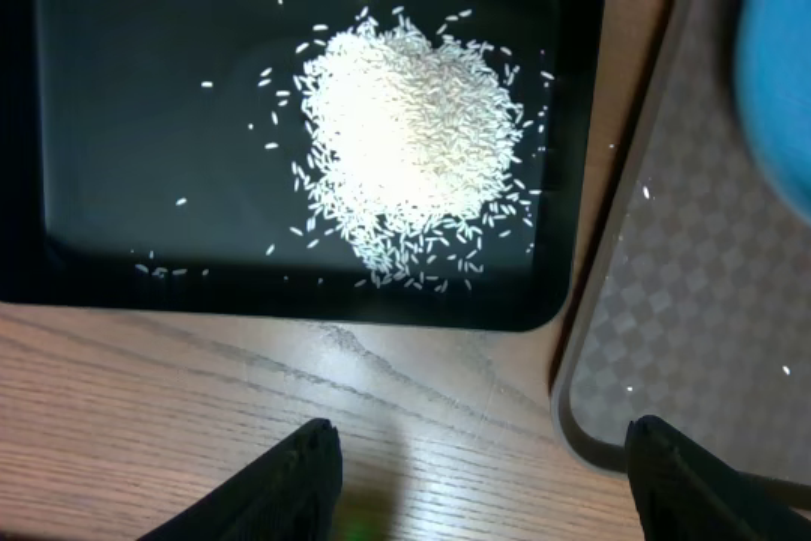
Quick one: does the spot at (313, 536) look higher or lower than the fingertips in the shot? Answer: lower
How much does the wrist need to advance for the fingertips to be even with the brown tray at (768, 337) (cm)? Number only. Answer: 18.1
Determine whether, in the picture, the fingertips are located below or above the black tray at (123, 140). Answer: below
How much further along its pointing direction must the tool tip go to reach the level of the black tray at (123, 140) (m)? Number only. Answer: 0.171
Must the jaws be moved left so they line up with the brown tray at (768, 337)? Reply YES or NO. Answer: NO
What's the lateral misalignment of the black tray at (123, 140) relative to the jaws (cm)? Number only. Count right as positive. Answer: -17.5
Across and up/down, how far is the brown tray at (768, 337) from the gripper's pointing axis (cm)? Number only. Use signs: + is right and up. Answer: (17.9, -9.6)
